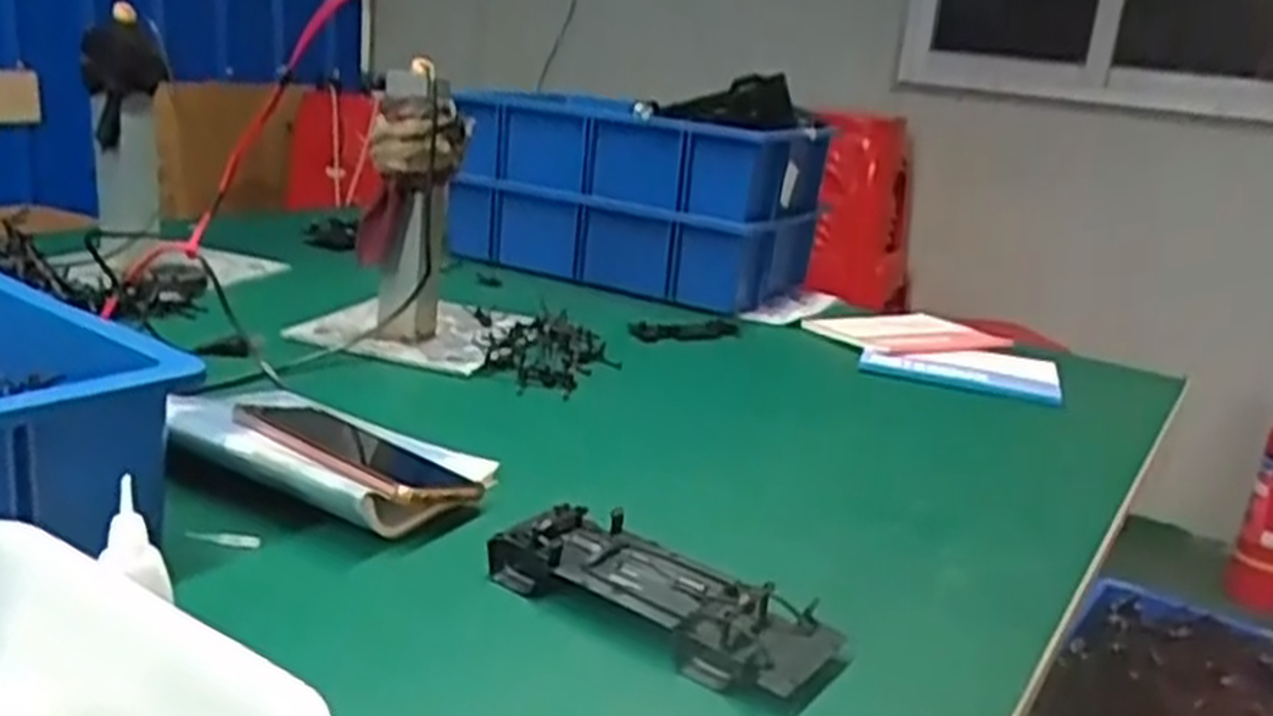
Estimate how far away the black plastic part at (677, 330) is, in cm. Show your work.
Opposite edges: (629, 332), (739, 329)
Real size: about 12.0 cm
Size in the image = sqrt((739 - 629)^2 + (332 - 329)^2) = 110 px
Focal length: about 1040 px
Distance from the camera = focal length * real size / size in the image = 1040 * 12.0 / 110 = 113.5 cm
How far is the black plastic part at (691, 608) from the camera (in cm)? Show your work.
Opposite edges: (505, 528), (830, 678)
Real size: about 19.3 cm
Size in the image = sqrt((830 - 505)^2 + (678 - 528)^2) = 358 px
Distance from the camera = focal length * real size / size in the image = 1040 * 19.3 / 358 = 56.1 cm
